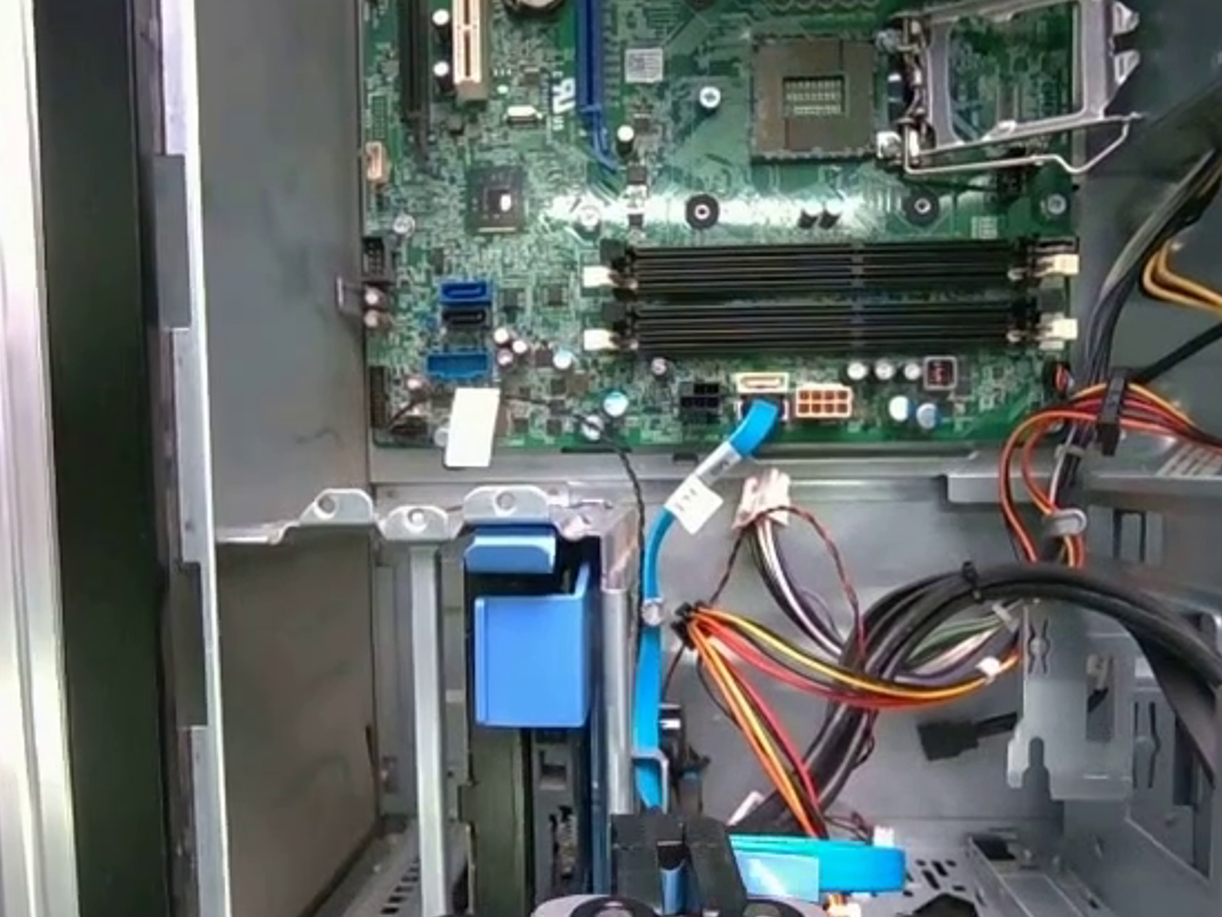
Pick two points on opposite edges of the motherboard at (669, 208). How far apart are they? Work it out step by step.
Actual span ≈ 24.7 cm
Edge pixels: (364, 208), (1073, 208)
Span in the image = 1073 - 364 = 709 px
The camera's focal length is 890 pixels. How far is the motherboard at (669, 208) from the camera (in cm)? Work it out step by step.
Depth = focal length · actual span / span in the image = 890 · 24.7 / 709 = 31.0 cm
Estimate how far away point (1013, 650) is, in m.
0.272
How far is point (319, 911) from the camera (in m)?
0.258
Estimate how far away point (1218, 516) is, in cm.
22.1
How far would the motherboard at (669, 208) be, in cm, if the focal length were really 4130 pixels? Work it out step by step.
Depth = focal length · actual span / span in the image = 4130 · 24.7 / 709 = 143.9 cm
